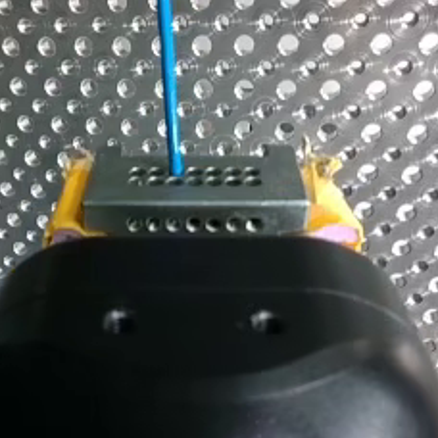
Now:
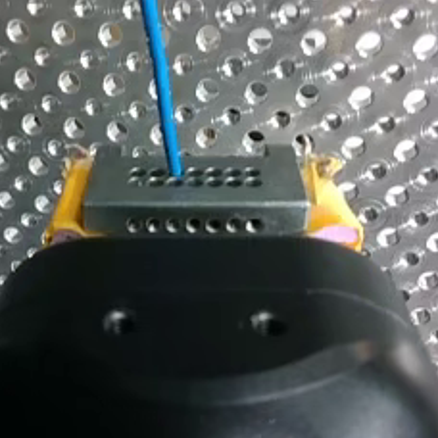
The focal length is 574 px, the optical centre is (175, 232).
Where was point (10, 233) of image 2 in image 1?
hidden
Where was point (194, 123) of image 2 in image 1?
hidden
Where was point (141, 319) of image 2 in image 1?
on the gripper
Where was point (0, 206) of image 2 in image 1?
hidden
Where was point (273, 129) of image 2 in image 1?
hidden
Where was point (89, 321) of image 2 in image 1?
on the gripper
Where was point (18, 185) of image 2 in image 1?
hidden
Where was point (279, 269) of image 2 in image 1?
on the gripper
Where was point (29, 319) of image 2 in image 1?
on the gripper
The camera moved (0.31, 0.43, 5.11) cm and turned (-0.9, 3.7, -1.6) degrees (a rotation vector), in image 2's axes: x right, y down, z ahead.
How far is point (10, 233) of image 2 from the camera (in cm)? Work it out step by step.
Match in image 1: hidden, so can't triangulate
Depth ≈ 29.6 cm
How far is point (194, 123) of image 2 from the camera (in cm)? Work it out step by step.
Match in image 1: hidden, so can't triangulate
Depth ≈ 24.4 cm
